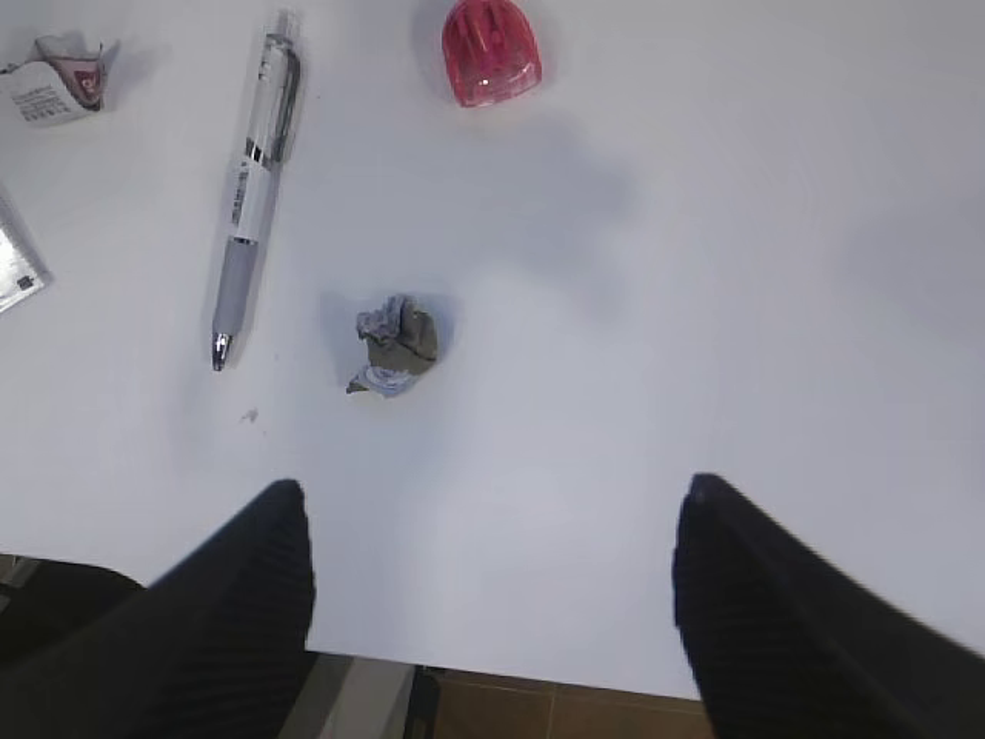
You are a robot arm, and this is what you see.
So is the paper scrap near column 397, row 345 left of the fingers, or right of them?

left

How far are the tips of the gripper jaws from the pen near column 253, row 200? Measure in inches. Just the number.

9.0

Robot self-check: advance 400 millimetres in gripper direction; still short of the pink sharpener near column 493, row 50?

no

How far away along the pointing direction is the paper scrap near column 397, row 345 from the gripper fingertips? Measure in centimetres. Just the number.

17.0

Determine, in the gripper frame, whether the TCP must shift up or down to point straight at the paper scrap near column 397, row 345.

down

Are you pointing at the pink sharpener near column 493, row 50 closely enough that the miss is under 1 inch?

no

